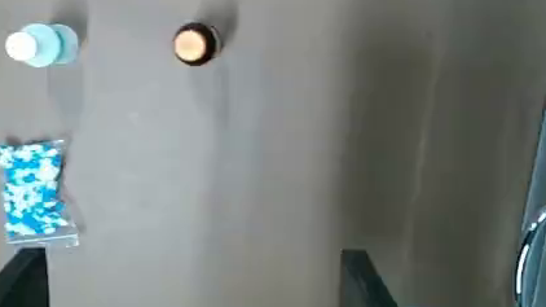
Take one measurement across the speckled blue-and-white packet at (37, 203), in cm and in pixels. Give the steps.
True span ~ 12.9 cm
Edges: (29, 144), (43, 244)
Span in pixels = sqrt((43 - 29)**2 + (244 - 144)**2) = 101 px
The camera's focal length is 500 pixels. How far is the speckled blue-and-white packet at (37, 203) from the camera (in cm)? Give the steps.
Distance from the camera = focal length * true span / span in pixels = 500 * 12.9 / 101 = 63.9 cm
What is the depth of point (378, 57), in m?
0.57
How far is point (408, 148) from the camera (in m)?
0.58
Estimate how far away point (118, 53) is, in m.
0.59
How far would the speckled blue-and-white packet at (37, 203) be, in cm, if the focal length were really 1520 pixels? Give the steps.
Distance from the camera = focal length * true span / span in pixels = 1520 * 12.9 / 101 = 194.1 cm
